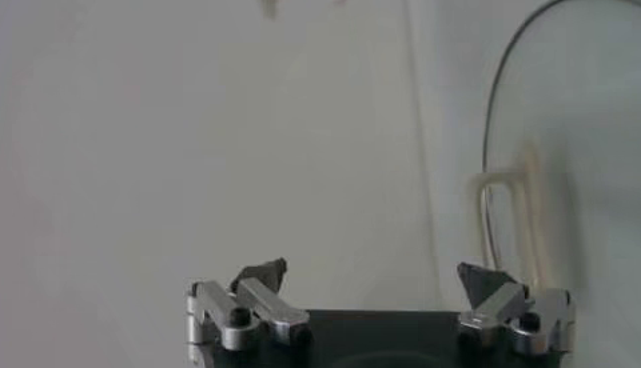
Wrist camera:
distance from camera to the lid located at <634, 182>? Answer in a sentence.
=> The lid located at <634, 182> sits about 0.223m away.
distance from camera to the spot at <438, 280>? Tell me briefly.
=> About 0.684m.
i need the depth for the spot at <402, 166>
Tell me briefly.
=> Somewhere near 0.673m.
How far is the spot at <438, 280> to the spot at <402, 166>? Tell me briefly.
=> roughly 0.189m
